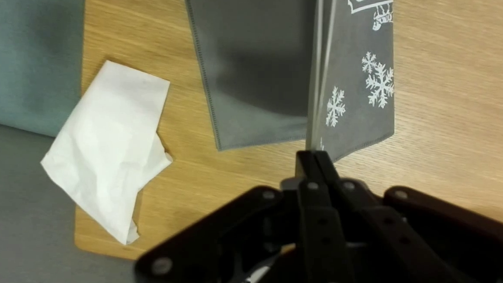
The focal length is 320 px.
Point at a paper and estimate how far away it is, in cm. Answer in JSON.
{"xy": [105, 157], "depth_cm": 33.1}
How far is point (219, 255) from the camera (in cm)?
9.4
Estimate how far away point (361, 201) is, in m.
0.115
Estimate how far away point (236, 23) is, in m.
0.274
